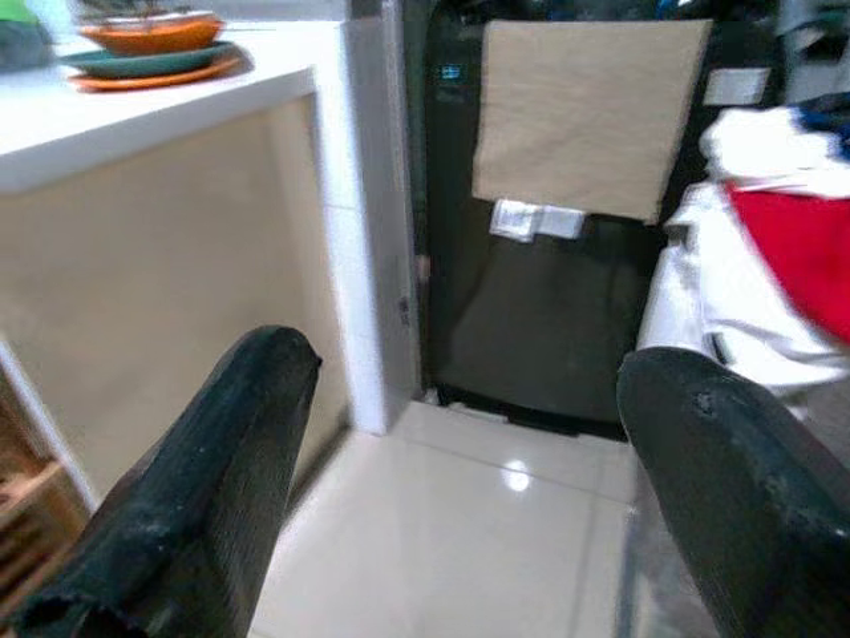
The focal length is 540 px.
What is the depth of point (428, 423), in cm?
118.9
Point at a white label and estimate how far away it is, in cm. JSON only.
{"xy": [733, 87], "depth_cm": 73.5}
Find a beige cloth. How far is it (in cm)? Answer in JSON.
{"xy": [586, 100], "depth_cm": 80.5}
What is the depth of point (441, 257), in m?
1.053
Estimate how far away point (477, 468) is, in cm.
107.9
